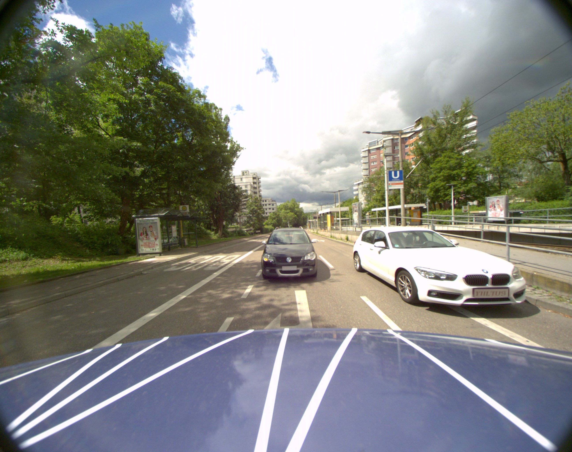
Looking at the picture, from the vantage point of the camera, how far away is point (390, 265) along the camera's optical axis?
4278mm

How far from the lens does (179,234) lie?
52.3ft

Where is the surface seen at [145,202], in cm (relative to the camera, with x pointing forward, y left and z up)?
(1693, 1197, 220)

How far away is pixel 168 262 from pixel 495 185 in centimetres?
6544

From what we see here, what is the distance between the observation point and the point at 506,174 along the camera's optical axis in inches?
1697

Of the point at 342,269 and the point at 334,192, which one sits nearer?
the point at 342,269

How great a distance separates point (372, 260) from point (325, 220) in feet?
85.5

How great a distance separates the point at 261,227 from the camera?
51.2m

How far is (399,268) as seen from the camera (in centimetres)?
393

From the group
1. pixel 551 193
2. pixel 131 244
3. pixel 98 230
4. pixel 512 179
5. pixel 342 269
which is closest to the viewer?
pixel 342 269

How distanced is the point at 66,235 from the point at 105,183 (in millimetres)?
5368

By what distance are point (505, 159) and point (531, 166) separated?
50.9 feet

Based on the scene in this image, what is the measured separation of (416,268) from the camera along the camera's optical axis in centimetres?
357

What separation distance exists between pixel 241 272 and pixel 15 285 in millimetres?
6909

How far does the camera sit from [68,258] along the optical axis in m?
11.2

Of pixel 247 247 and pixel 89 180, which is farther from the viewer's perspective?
pixel 247 247

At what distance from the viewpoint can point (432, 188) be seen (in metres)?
40.6

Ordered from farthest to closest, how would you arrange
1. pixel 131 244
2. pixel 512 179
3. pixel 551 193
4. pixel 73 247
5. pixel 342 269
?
pixel 512 179 → pixel 551 193 → pixel 131 244 → pixel 73 247 → pixel 342 269

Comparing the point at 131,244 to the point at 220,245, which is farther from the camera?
the point at 220,245

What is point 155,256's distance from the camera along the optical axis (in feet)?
40.2

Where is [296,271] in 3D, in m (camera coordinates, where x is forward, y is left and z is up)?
(5.26, -0.25, -1.13)

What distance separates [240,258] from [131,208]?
1186cm

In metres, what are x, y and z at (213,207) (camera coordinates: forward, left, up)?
(30.56, 11.26, 3.15)
